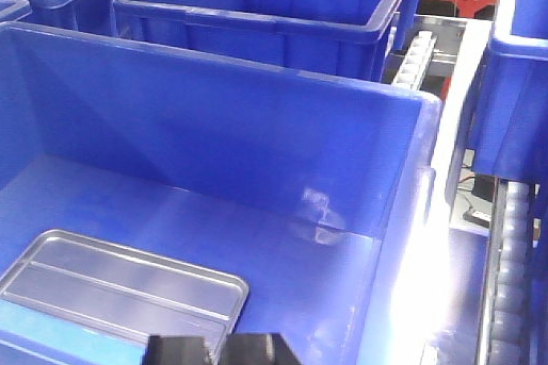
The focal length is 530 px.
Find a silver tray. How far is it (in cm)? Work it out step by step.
Position in the image: (118, 292)
Edge pixels: (14, 263), (236, 322)
Size in the image = sqrt((236 - 14)**2 + (322 - 263)**2) = 230 px
True size ~ 23.6 cm
Depth = focal length * true size / size in the image = 530 * 23.6 / 230 = 54.4 cm
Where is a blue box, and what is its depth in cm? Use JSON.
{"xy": [220, 137], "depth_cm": 55.5}
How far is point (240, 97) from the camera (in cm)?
50.9
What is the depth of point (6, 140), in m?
0.621
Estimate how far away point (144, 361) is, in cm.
10.8
